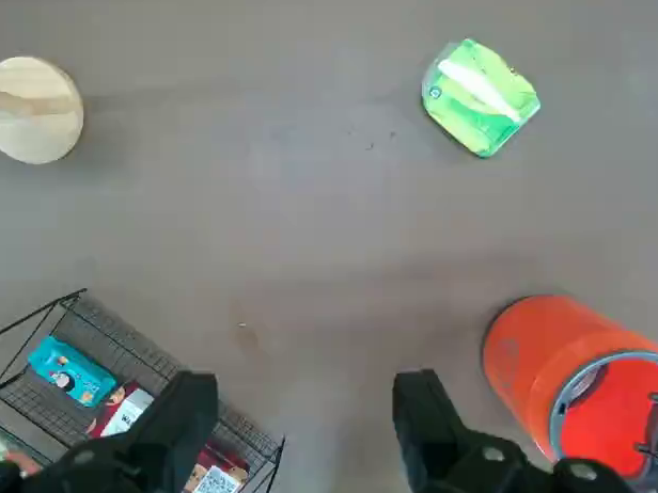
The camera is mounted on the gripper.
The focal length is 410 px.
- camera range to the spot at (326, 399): 0.649 meters
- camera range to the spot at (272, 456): 0.664 meters
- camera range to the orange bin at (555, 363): 0.446 meters
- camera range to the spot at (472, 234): 0.604 meters
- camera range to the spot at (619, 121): 0.574 meters
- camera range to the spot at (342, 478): 0.666 meters
